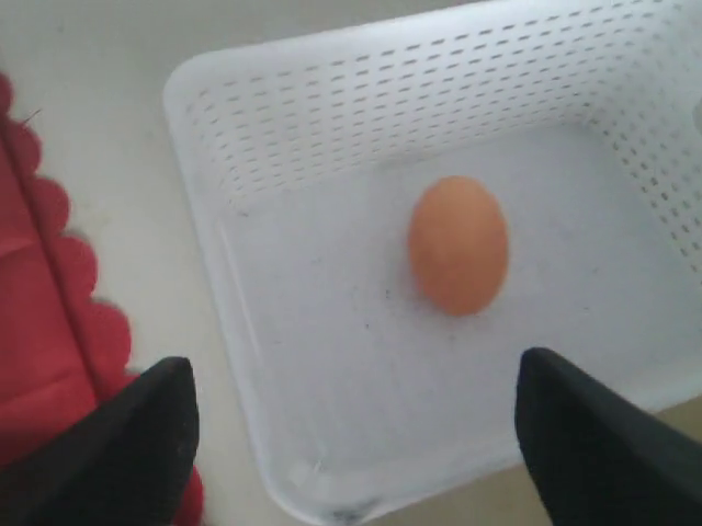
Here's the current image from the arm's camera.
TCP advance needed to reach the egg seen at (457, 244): 10 centimetres
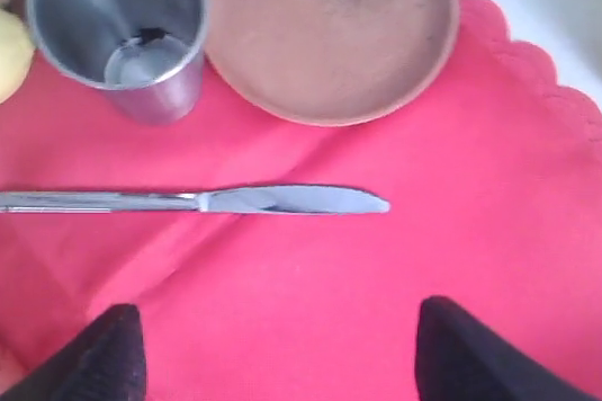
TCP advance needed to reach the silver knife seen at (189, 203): 18 centimetres
